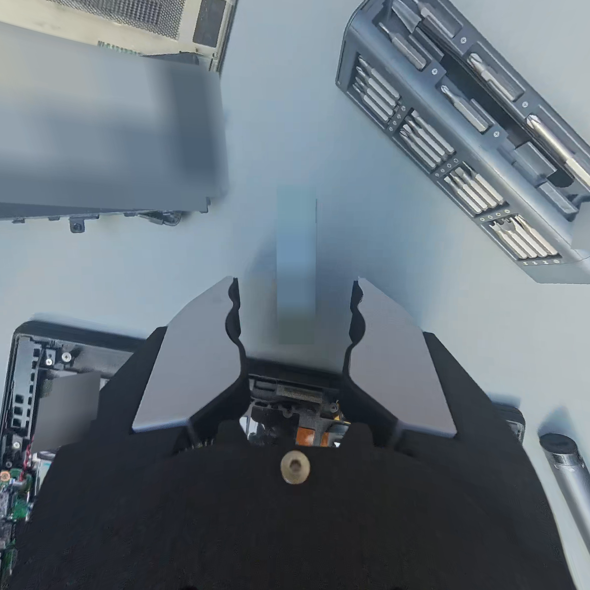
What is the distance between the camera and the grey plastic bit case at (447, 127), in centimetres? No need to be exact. 11 centimetres
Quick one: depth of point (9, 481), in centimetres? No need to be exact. 16 centimetres
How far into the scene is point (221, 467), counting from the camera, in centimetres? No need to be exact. 5 centimetres
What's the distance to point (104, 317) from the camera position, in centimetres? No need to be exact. 16 centimetres
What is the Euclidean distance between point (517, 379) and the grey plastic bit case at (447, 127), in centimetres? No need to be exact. 16 centimetres
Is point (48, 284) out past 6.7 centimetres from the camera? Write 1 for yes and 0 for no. 1
